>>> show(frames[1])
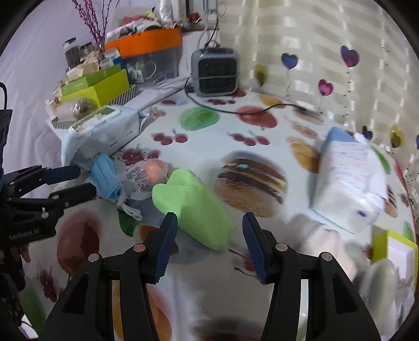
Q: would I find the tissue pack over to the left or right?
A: Right
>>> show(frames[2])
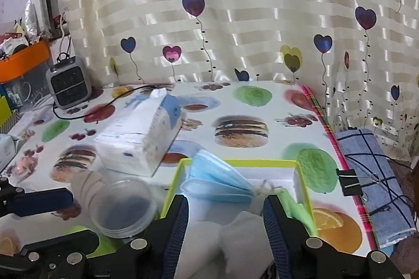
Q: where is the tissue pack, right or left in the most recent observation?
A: Left
